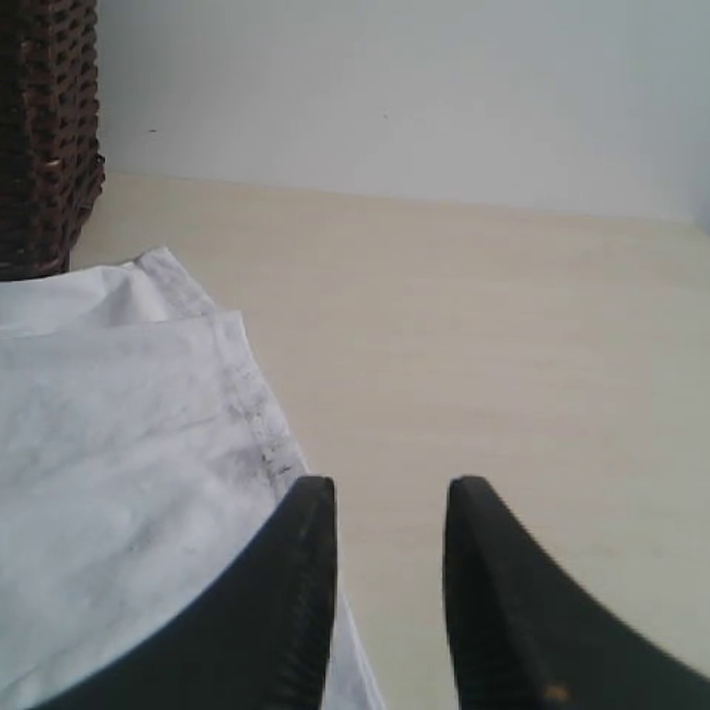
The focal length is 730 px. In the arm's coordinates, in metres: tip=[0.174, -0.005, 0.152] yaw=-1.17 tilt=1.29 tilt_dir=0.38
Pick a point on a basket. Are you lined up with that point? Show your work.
Basket: pixel (8, 132)
Going straight down, the gripper lands: below the picture
Offset right in the picture ≈ -0.203 m
Offset up in the picture ≈ 0.321 m
Picture right, in the arm's axes = (cos(yaw), sin(yaw)) = (cos(-1.17), sin(-1.17)) = (0.390, -0.921)
Picture up, in the arm's axes = (-sin(yaw), cos(yaw)) = (0.921, 0.390)
Move = offset right × picture right + offset up × picture up = -0.203 × (0.390, -0.921) + 0.321 × (0.921, 0.390) = (0.216, 0.312) m
Goal = tip + move = (0.174, -0.005) + (0.216, 0.312) = (0.390, 0.307) m
Distance to move = √(0.216² + 0.312²) = 0.379 m
Lined up (within 0.02 m)? 0.379 ≥ 0.02, so no
